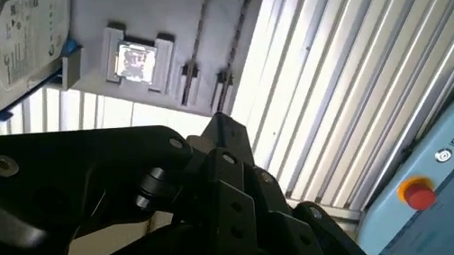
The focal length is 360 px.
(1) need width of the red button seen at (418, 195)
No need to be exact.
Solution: About 3 cm across.
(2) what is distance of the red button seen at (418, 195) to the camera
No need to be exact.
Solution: It's 38 cm away.
